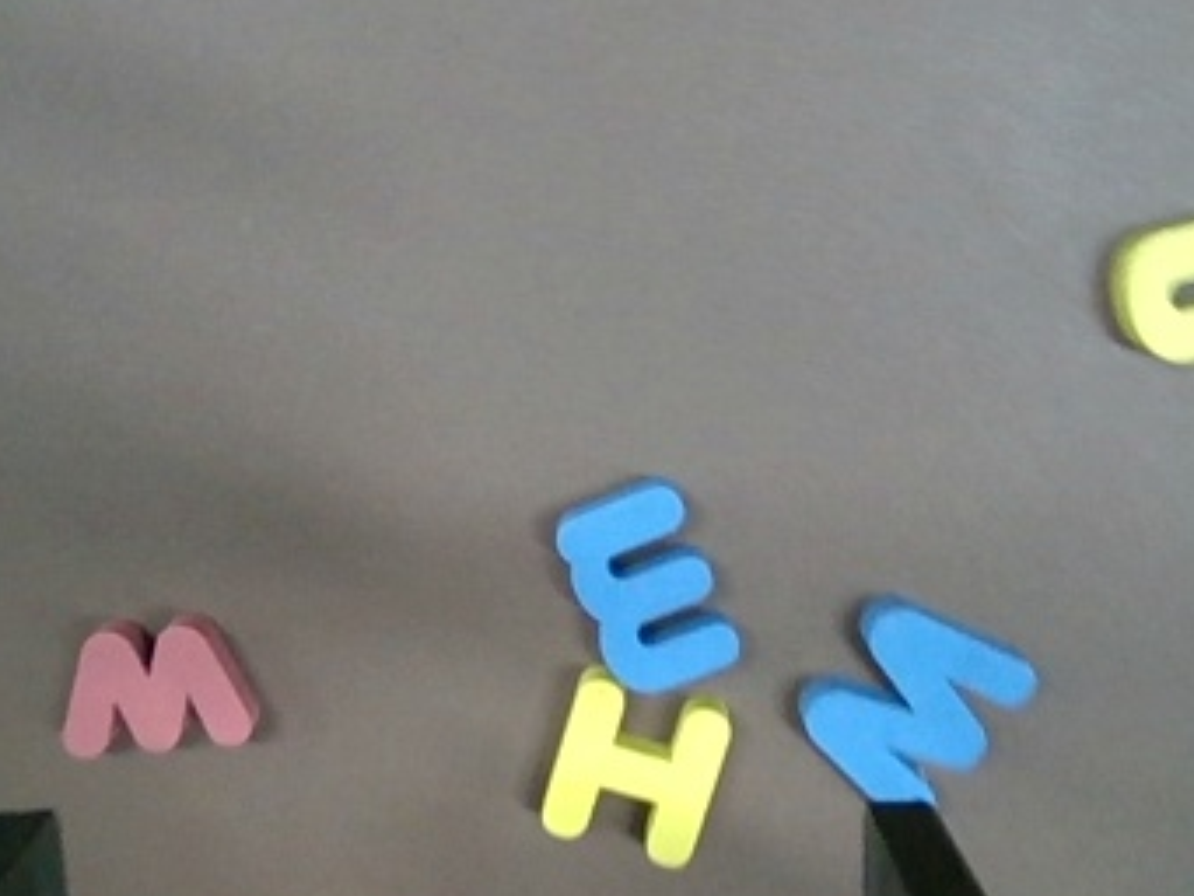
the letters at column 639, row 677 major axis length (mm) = 38
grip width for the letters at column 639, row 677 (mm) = 24
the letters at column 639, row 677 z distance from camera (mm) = 249
